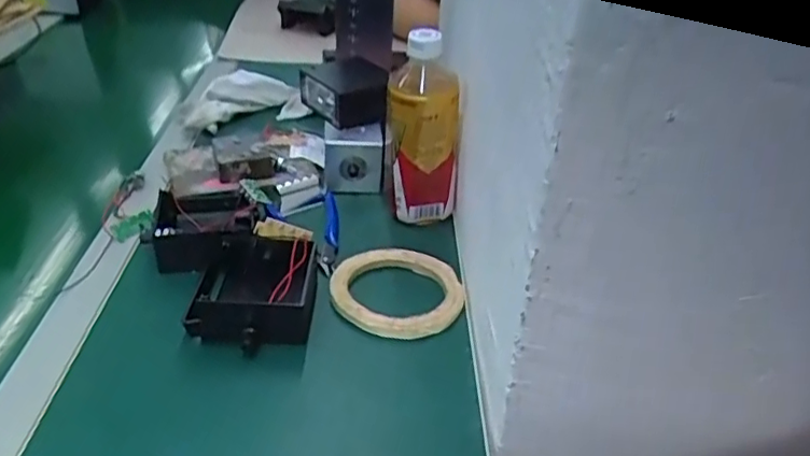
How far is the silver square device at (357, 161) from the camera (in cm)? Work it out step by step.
Edge pixels: (353, 127), (353, 193)
Physical span: about 7.4 cm
Span in the image = 193 - 127 = 66 px
Focal length: about 650 px
Depth = focal length * physical span / span in the image = 650 * 7.4 / 66 = 72.9 cm
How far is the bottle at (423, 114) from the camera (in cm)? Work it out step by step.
Edge pixels: (423, 28), (423, 224)
Physical span: about 19.8 cm
Span in the image = 224 - 28 = 196 px
Depth = focal length * physical span / span in the image = 650 * 19.8 / 196 = 65.7 cm
